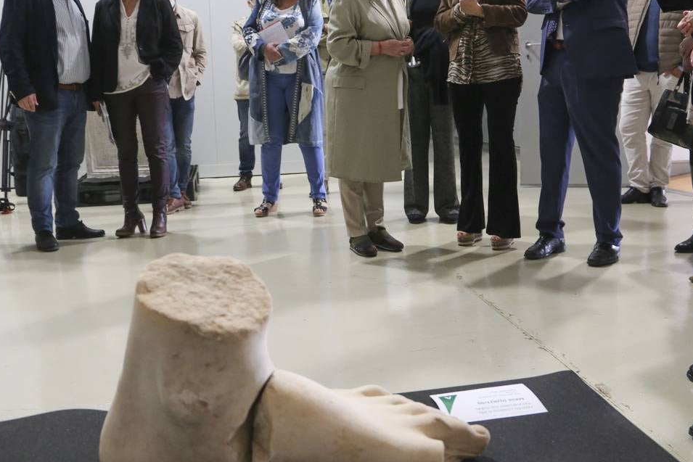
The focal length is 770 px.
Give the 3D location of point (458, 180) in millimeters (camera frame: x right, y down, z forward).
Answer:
(1004, -453, 6774)

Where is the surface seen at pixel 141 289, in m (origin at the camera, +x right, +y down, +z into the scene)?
(-0.35, 0.10, 1.33)

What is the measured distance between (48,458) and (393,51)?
89.9 inches

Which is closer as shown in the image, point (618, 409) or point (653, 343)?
point (618, 409)

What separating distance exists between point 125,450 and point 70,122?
3.13 m

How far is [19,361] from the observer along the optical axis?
239cm

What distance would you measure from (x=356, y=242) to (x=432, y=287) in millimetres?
716

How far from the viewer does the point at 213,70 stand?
277 inches

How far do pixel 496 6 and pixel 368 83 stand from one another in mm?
657

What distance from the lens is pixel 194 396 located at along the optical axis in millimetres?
1305

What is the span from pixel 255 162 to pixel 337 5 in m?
3.54

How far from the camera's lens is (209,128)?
7125 mm

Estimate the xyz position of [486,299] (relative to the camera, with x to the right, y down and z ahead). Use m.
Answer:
(0.52, 0.25, 2.81)

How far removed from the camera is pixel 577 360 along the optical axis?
2.15 metres

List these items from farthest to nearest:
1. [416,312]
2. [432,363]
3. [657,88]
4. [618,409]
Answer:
[657,88], [416,312], [432,363], [618,409]

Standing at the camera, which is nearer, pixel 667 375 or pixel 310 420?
pixel 310 420

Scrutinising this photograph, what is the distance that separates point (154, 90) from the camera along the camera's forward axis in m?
4.18

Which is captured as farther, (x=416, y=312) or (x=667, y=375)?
(x=416, y=312)

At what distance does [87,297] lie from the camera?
311 centimetres

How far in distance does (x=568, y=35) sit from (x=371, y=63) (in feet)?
2.86

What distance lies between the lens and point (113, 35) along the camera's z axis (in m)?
4.06

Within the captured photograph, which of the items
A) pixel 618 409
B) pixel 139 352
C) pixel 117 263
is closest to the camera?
pixel 139 352

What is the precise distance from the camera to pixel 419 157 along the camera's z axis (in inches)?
170
